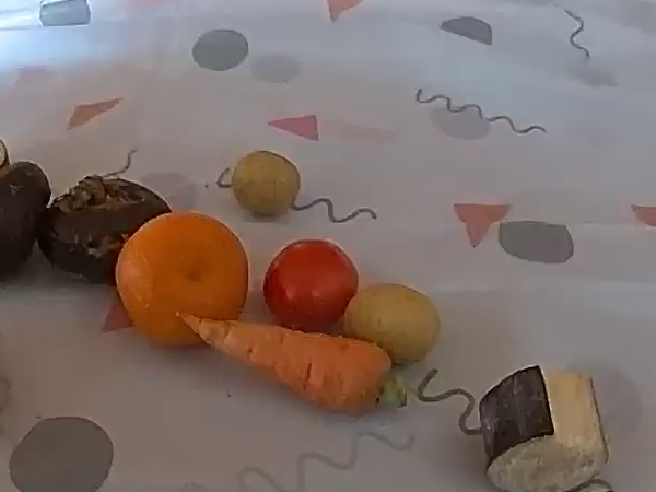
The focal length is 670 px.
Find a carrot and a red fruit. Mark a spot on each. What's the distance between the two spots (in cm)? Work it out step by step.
Carrot: at (342, 374), depth ≈ 18.4 cm
Red fruit: at (312, 280), depth ≈ 20.7 cm
Gap in the image plane ≈ 2.7 cm
Depth gap = 20.7 - 18.4 = 2.3 cm
Distance = √(gap in the image plane² + depth gap²) = √(2.7² + 2.3²) = 3.5 cm
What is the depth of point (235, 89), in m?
0.324
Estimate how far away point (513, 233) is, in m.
0.252
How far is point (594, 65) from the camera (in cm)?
33.2
